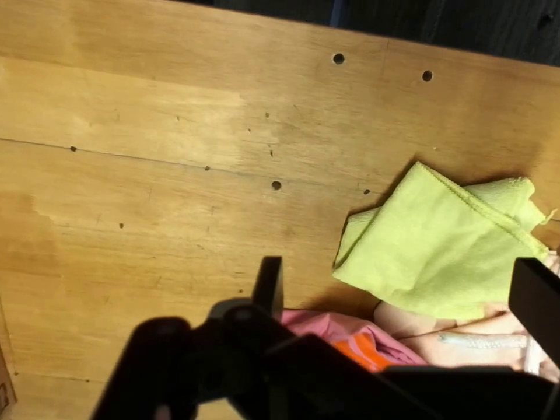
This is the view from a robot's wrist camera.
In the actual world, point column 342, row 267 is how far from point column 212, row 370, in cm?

33.2

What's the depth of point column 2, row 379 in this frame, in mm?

566

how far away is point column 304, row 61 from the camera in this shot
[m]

0.379

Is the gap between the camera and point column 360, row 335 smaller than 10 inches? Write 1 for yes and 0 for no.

0

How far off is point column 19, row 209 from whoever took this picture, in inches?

18.4

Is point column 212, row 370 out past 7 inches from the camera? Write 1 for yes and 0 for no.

0

